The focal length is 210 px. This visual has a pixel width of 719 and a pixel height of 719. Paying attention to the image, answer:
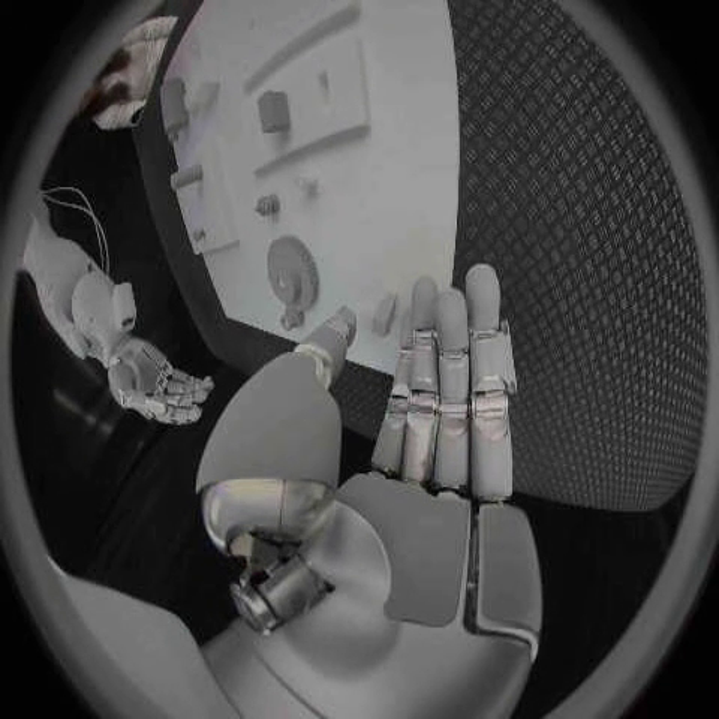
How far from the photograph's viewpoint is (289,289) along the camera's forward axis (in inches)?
7.13

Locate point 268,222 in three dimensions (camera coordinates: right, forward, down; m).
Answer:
(-0.094, 0.174, -0.111)

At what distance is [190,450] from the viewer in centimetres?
86.5

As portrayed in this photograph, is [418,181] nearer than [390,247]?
Yes

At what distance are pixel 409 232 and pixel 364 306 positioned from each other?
0.221 ft

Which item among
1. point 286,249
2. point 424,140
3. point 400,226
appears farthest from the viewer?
point 286,249

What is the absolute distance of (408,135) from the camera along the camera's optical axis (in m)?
0.090

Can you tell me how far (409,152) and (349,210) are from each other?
5.5 centimetres

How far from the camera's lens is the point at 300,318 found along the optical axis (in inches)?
8.61

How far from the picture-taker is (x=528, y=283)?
0.100 m

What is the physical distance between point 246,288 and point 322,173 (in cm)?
19.3

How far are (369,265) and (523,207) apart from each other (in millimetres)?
112

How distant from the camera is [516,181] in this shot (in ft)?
0.250

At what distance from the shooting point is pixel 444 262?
123 millimetres

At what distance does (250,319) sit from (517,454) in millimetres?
395

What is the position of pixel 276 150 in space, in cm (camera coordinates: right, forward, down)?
(-6.8, 12.0, -13.3)

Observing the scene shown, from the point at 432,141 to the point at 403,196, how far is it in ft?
0.111

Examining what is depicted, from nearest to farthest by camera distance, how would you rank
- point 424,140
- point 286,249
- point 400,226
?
1. point 424,140
2. point 400,226
3. point 286,249

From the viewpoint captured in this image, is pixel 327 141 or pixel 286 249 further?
pixel 286 249

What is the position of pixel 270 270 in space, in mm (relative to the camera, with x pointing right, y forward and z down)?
(-94, 189, -74)

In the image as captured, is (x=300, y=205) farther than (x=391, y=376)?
No

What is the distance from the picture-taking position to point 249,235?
7.78 inches

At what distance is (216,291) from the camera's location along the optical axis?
31.8 cm
